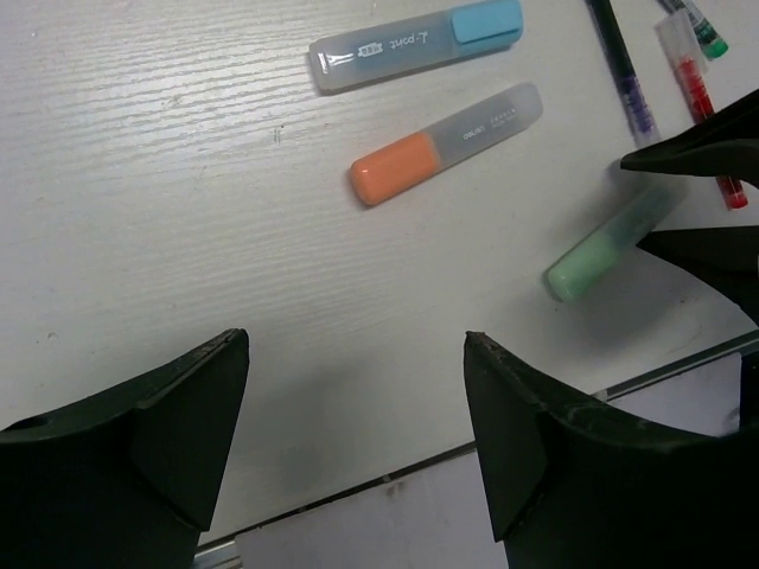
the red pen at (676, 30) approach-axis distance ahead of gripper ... 23.0 centimetres.
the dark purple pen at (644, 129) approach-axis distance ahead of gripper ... 18.6 centimetres.
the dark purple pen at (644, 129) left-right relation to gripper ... Right.
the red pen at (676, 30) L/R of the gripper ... Right.
